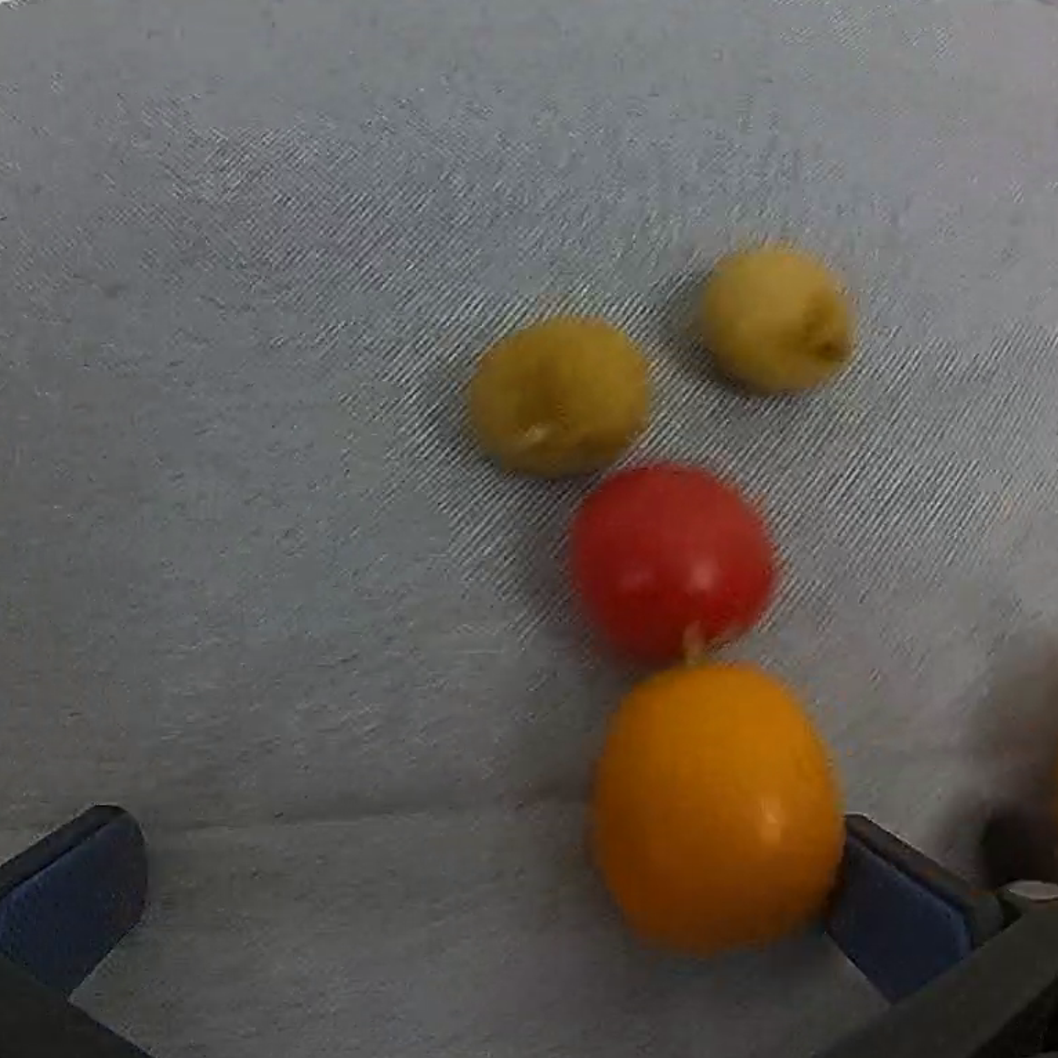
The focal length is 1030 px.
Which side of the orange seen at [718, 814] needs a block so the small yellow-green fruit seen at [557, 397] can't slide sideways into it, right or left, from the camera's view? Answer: left
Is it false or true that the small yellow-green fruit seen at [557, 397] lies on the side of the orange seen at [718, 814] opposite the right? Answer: true
